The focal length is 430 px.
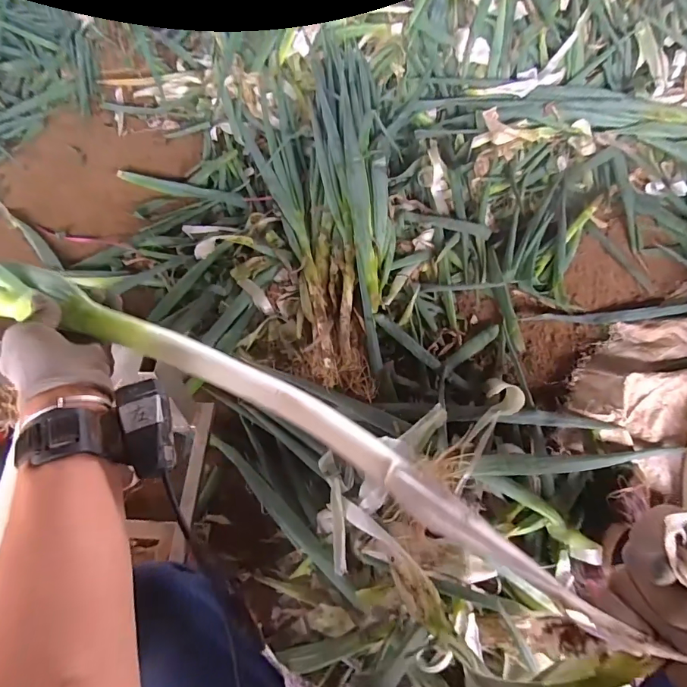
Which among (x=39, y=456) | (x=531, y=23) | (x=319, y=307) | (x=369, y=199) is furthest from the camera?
(x=531, y=23)

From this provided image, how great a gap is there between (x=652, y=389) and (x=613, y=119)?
0.81 m

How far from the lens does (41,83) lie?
1.33m

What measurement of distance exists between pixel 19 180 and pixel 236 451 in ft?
3.52

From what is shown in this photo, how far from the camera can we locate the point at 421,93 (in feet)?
4.13

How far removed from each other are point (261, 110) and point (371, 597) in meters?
1.27

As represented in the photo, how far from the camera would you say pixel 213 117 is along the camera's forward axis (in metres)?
1.29

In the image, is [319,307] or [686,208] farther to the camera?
[686,208]

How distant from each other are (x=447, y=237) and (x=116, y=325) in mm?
886

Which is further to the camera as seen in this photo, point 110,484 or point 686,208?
point 686,208

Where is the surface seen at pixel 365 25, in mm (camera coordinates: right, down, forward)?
(64, -906, 1212)

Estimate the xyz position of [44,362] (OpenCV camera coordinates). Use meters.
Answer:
(-0.223, 0.014, 0.317)

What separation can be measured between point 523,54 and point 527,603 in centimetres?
136.6

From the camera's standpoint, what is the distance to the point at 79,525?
0.825 ft

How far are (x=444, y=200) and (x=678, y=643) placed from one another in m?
1.10

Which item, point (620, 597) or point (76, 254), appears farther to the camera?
point (76, 254)

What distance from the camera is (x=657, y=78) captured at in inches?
49.12

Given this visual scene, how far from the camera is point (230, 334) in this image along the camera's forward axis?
0.93 meters

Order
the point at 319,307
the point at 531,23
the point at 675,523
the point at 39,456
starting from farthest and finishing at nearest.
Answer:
the point at 531,23 > the point at 319,307 > the point at 39,456 > the point at 675,523

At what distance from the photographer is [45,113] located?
1306mm

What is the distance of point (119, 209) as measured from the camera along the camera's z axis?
115.0 centimetres

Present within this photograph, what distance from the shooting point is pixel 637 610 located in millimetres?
228

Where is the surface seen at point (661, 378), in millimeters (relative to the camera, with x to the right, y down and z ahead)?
(675, 73, 902)
